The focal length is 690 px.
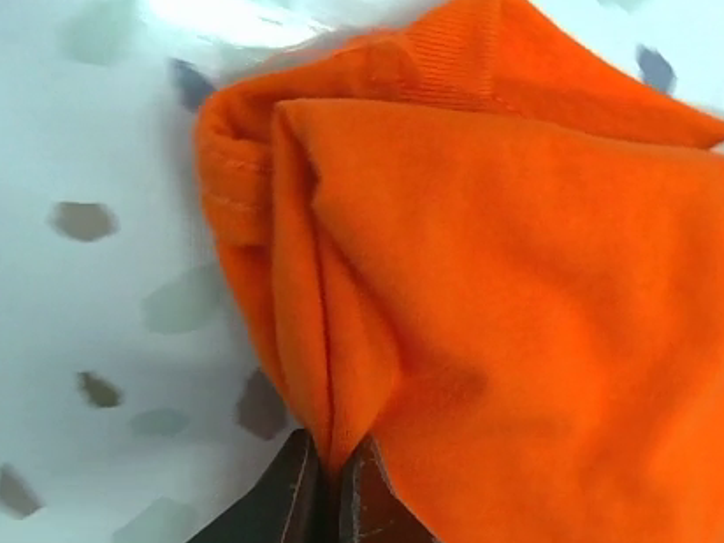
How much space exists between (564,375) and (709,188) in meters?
0.05

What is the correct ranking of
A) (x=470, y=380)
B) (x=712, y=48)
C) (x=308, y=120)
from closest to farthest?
1. (x=308, y=120)
2. (x=470, y=380)
3. (x=712, y=48)

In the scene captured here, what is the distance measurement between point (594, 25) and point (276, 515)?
0.413ft

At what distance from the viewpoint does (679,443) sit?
17.9cm

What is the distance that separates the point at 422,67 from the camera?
139 mm

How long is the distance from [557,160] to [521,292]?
0.093 feet

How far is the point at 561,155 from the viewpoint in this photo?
5.62 inches

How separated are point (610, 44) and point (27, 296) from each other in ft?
0.44

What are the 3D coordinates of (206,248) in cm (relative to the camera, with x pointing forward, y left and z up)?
(13.8, 3.1, 0.4)

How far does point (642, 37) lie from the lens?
0.532 ft

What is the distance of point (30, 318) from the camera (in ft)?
0.42

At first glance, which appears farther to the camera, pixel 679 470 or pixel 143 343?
pixel 679 470

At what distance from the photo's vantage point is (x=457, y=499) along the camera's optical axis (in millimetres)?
161

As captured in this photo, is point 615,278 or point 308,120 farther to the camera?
point 615,278

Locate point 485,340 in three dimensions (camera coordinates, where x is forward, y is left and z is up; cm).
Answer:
(14.6, -2.7, -1.5)

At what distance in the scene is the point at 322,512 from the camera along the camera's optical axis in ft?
0.32

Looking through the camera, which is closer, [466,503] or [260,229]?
[260,229]

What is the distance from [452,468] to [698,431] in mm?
75

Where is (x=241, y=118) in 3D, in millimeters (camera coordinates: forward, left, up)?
(130, 22, 28)

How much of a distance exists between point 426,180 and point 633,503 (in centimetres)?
11.2

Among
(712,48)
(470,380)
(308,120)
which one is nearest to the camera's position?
(308,120)

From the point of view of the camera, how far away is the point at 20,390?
0.436 ft

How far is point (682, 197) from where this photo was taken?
156 millimetres
